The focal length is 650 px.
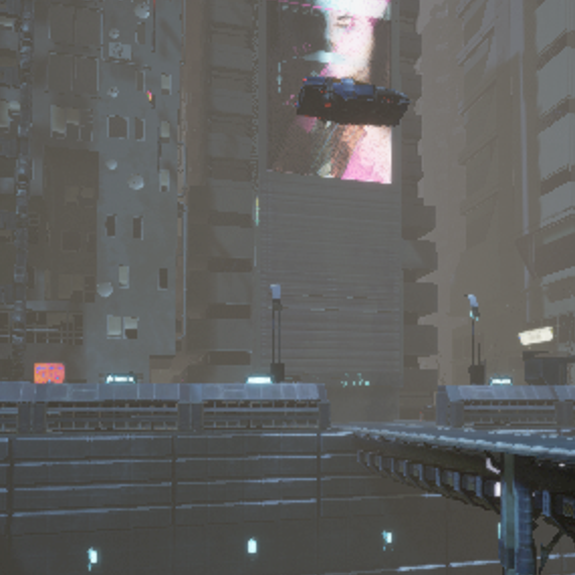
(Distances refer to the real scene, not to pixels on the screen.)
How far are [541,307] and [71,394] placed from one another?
45046 mm

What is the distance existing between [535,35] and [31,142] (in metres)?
47.0

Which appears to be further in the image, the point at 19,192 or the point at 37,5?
the point at 37,5

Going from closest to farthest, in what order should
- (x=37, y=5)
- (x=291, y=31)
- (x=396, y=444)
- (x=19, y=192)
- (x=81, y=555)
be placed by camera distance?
(x=396, y=444) < (x=81, y=555) < (x=19, y=192) < (x=37, y=5) < (x=291, y=31)

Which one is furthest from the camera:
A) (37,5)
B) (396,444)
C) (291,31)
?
(291,31)

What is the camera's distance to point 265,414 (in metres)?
27.7

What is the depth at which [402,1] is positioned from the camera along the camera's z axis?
159ft

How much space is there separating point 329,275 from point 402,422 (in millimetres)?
10180

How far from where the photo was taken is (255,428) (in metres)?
28.0

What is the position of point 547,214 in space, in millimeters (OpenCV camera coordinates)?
(23883, -6345, 58010)

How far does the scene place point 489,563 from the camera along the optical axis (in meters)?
27.7

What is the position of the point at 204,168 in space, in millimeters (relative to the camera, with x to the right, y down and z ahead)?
(-5336, -7684, 45619)

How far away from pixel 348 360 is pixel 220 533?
16142 mm

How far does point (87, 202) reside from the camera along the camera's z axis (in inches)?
1753

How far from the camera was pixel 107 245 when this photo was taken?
39.7 m

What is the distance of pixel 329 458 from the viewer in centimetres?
2718

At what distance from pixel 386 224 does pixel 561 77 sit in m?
28.0

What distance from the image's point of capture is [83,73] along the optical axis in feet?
136

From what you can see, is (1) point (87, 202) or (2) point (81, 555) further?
(1) point (87, 202)

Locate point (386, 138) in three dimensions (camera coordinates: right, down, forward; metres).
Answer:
(7.00, -9.94, 45.40)

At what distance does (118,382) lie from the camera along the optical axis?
28.2m

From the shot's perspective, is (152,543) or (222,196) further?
(222,196)

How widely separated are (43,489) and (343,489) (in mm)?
11981
